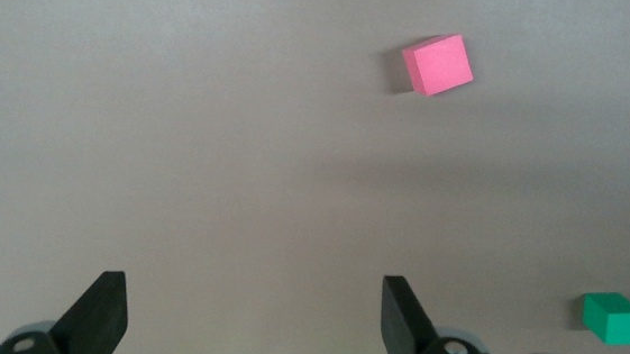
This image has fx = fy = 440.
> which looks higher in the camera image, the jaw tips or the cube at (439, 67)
In the camera image, the cube at (439, 67) appears higher than the jaw tips.
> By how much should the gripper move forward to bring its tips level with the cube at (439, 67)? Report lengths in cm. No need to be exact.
Approx. 38 centimeters.
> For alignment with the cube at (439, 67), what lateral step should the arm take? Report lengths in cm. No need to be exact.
About 20 centimeters to the right.
